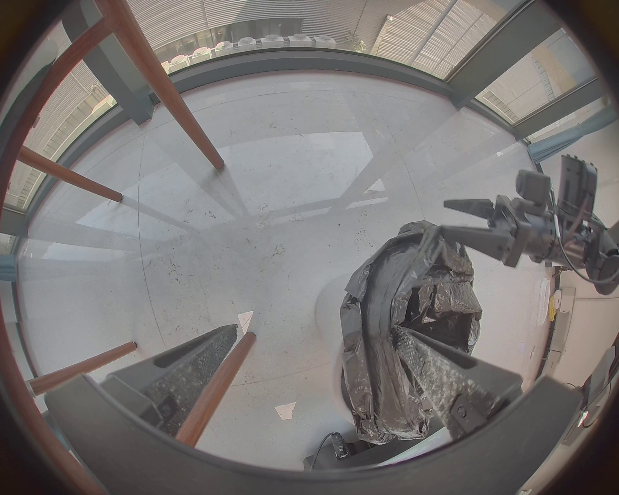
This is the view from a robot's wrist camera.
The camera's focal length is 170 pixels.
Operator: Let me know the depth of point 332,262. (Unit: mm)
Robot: approx. 371 mm
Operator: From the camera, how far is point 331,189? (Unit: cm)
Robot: approx. 37.5 cm
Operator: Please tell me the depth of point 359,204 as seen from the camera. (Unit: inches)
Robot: approx. 15.1 in
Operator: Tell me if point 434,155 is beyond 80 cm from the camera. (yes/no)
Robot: no
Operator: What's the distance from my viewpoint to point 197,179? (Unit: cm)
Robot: approx. 32.7 cm
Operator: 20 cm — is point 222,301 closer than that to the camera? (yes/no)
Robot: no
